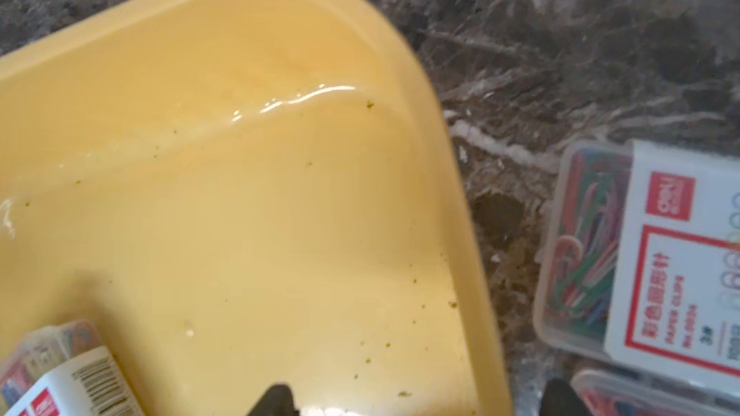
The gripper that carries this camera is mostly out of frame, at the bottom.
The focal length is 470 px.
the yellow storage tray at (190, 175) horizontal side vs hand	Left.
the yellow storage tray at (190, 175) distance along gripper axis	3.6 inches.
